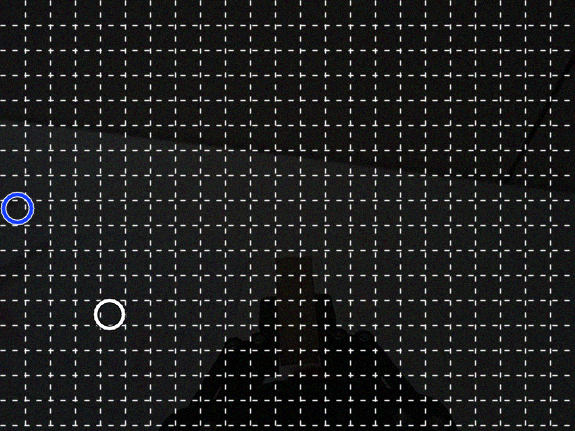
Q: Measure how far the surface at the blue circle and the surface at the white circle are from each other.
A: 17.1cm
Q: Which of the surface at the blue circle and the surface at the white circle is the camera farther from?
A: The surface at the blue circle
